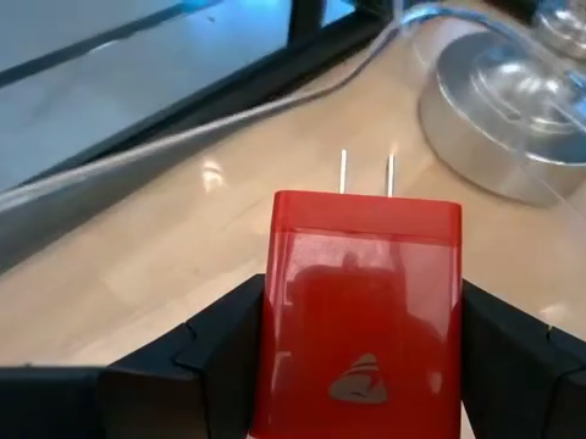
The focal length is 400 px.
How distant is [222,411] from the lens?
2.77 inches

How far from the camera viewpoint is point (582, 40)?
0.665 ft

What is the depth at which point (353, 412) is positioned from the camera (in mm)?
79

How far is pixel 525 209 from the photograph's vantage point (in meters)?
0.232

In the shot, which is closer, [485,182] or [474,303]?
[474,303]

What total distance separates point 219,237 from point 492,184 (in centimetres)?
16.5

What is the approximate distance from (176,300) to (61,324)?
0.045m

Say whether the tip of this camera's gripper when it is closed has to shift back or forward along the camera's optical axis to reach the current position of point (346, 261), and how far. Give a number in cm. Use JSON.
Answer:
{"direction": "back", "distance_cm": 2.2}

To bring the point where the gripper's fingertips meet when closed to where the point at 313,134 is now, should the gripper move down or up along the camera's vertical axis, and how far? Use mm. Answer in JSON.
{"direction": "up", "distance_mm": 72}

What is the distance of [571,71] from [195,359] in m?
0.257

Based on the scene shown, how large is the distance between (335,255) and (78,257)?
0.141 metres

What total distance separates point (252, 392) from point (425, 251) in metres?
0.049

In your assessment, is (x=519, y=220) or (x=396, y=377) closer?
(x=396, y=377)

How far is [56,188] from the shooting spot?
0.182 metres

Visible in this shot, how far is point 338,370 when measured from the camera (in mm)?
81

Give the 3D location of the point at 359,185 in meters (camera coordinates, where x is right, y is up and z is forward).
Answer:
(0.038, 0.019, 0.224)

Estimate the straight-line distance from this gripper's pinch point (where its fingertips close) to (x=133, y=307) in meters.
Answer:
0.107

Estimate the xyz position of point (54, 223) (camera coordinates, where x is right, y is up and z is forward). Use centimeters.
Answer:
(-10.7, -0.2, 18.3)

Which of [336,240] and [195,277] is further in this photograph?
[195,277]

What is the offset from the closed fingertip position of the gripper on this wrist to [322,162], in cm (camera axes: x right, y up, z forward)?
(0.1, 5.3, 12.1)

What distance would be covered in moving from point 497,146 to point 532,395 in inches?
7.47

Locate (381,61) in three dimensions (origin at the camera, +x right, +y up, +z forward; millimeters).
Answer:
(66, 118, 291)

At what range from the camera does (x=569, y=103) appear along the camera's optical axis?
224mm

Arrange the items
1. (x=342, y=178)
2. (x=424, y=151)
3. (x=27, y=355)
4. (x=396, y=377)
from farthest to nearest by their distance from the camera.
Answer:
(x=424, y=151) > (x=342, y=178) > (x=27, y=355) > (x=396, y=377)

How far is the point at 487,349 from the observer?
7.6cm

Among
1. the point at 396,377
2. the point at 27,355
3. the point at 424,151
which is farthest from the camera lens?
the point at 424,151

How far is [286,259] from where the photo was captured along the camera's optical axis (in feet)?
0.290
